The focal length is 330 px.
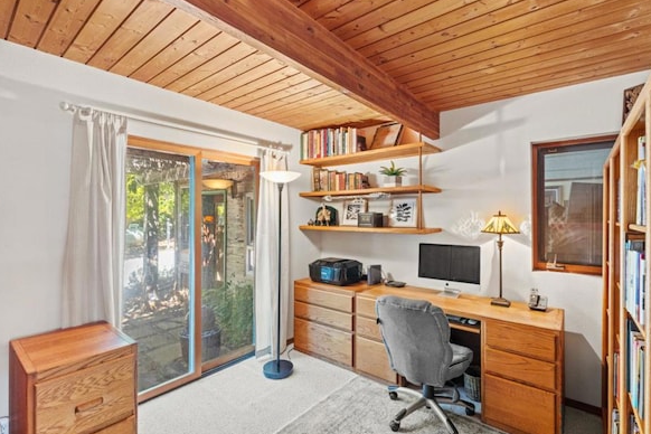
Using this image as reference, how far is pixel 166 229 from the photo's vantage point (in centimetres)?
272

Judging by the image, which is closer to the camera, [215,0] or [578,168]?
[215,0]

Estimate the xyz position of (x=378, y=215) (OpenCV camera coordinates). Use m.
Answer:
(0.52, -0.01, 3.21)

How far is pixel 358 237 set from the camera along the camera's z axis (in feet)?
11.8

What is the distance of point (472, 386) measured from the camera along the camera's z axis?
98.5 inches

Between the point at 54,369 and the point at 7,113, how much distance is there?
4.78 feet

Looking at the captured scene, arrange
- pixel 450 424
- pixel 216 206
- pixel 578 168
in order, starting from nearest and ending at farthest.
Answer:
pixel 450 424 < pixel 578 168 < pixel 216 206

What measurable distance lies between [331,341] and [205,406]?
3.92ft

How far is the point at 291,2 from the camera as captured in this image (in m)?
1.51

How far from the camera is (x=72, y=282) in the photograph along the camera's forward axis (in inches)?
80.8

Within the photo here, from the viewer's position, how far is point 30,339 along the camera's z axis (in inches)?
74.0

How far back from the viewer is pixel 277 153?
3.33 meters

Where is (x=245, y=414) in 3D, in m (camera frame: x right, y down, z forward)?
(-0.58, 1.42, 2.31)

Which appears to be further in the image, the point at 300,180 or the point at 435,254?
the point at 300,180

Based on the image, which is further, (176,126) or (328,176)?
(328,176)

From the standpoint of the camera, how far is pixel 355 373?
9.54 feet

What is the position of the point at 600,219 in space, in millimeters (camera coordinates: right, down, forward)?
(2056, 22, 2429)

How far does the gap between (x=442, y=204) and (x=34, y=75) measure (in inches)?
122

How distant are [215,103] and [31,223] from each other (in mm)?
1609

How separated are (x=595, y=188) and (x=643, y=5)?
1.35 metres

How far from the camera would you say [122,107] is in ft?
7.67

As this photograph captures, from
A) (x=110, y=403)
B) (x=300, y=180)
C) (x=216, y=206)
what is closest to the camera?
(x=110, y=403)

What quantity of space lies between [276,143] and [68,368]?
2508 mm
